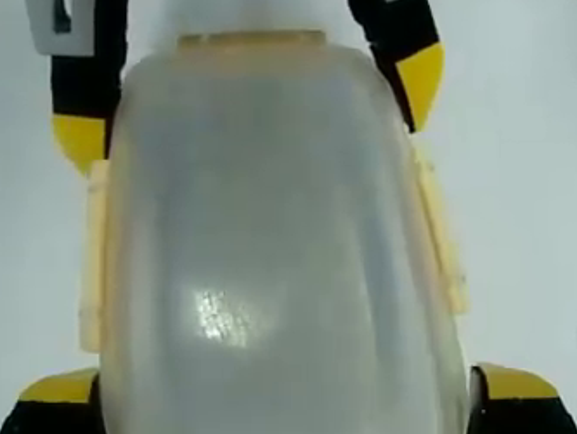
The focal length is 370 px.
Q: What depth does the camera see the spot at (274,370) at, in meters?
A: Approximately 0.102 meters.
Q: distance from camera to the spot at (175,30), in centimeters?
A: 23.7 centimeters from the camera.
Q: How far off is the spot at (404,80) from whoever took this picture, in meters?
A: Estimated at 0.125 meters.
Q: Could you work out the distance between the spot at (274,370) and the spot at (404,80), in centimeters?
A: 10.9 centimeters or so.
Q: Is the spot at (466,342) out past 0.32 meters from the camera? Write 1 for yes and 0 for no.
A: 0
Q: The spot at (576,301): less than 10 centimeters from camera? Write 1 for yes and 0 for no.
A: 0
